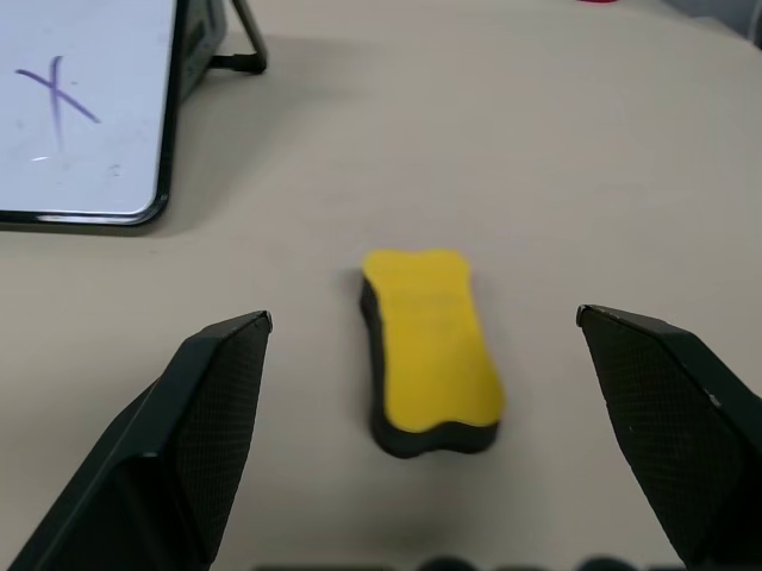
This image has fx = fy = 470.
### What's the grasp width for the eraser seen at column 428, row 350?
About 3.9 cm across.

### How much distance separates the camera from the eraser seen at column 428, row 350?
It's roughly 15.4 cm from the lens.

